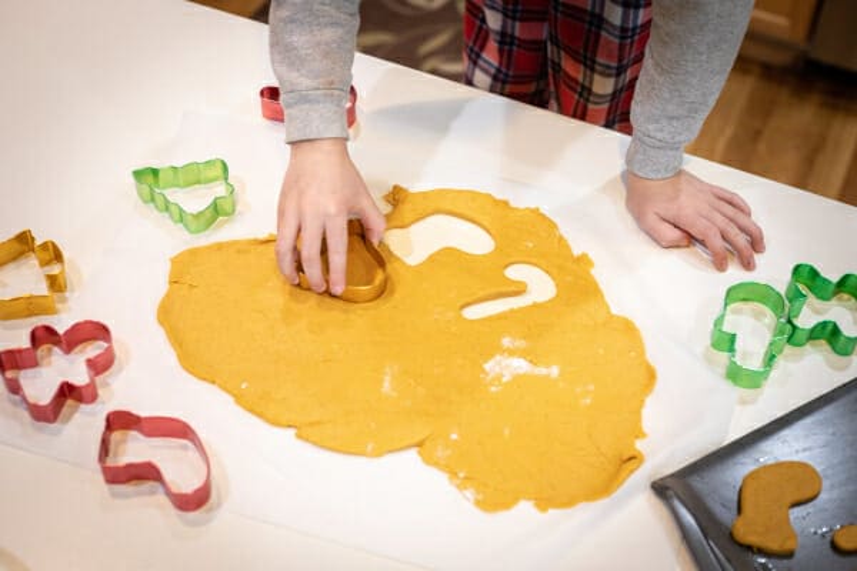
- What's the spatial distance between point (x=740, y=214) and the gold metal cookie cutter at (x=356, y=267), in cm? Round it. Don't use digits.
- Thirty-three centimetres.
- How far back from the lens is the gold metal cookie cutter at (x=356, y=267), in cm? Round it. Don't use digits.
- One hundred sixteen centimetres.
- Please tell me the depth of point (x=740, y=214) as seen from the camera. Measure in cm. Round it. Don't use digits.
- One hundred twenty-two centimetres.
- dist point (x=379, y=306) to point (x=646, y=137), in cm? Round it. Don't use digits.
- Twenty-seven centimetres.
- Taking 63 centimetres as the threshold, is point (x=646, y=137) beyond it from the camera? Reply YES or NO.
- YES.
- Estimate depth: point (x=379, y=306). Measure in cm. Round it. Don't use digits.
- One hundred fifteen centimetres.
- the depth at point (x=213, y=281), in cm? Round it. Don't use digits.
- One hundred fifteen centimetres.
